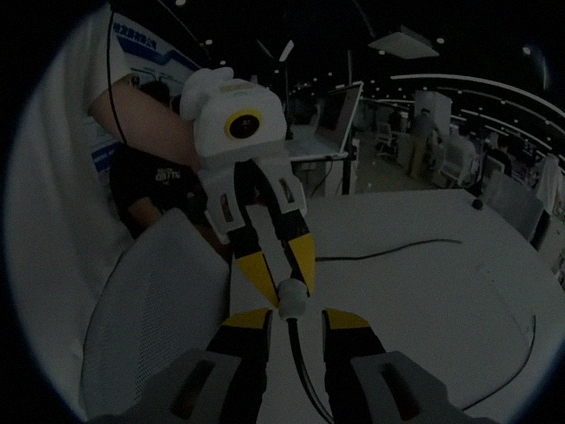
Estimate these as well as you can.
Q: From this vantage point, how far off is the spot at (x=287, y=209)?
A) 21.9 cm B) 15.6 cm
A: B
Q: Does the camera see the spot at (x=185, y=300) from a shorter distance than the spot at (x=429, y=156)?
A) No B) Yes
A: B
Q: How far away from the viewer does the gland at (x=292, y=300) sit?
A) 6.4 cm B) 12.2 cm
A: B
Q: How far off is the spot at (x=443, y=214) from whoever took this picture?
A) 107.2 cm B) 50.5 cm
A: B
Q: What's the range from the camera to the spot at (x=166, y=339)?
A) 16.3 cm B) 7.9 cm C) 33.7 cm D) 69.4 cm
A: A
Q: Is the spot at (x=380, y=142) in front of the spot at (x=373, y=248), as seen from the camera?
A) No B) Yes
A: A
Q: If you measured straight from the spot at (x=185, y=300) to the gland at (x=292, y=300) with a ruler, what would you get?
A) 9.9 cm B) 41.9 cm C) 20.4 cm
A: C
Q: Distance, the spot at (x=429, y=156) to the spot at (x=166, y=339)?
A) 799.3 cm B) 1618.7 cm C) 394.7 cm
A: C
